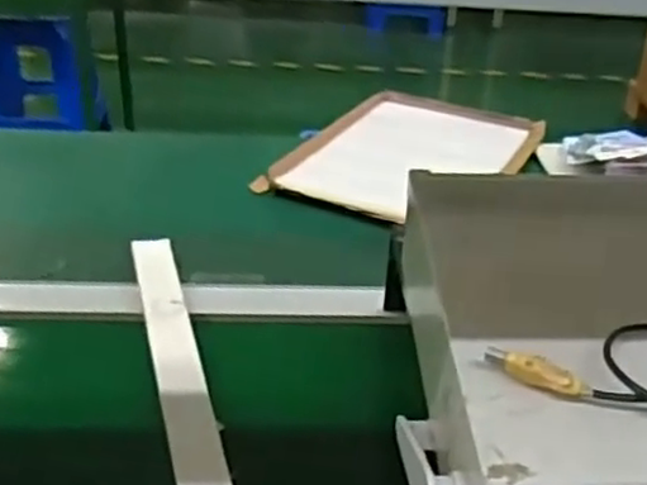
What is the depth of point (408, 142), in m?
1.187
